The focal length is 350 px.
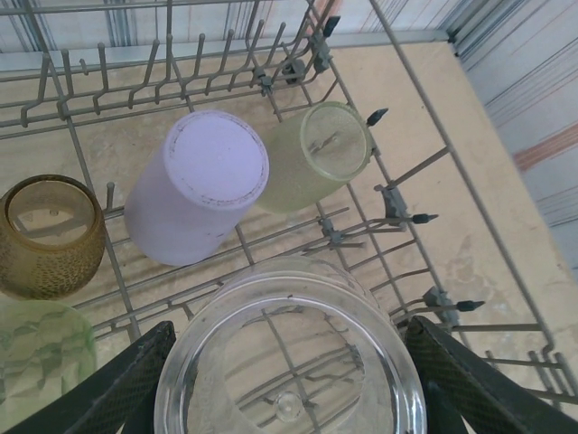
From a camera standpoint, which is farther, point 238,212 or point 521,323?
point 521,323

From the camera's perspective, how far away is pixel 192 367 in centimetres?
8.6

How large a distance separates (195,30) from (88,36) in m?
0.120

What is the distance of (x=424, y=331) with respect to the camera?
8.3 centimetres

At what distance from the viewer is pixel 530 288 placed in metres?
0.470

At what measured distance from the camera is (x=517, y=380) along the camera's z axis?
0.417 m

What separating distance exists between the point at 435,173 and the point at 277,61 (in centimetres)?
26.0

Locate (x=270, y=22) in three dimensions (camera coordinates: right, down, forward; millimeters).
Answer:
(-19, -249, 453)

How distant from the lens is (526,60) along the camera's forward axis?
554mm

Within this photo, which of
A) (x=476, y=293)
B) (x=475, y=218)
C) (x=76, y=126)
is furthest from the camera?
(x=475, y=218)

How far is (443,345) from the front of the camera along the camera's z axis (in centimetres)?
7.5

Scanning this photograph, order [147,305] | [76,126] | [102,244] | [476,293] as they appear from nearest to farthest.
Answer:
[102,244] < [147,305] < [76,126] < [476,293]

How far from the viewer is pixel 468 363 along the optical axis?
0.226 ft

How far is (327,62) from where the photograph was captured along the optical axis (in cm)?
37.2

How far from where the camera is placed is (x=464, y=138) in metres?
0.524

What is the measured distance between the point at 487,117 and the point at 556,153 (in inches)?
4.74

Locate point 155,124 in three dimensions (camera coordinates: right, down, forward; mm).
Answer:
(-139, -97, 377)

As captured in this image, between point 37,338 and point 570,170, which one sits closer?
point 37,338

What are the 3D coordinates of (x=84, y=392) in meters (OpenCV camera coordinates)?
(-0.037, 0.033, 0.064)

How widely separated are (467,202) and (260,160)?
0.385 m

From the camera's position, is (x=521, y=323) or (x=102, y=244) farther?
(x=521, y=323)

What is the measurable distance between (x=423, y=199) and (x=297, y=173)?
270 mm

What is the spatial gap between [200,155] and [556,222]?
2.047 feet
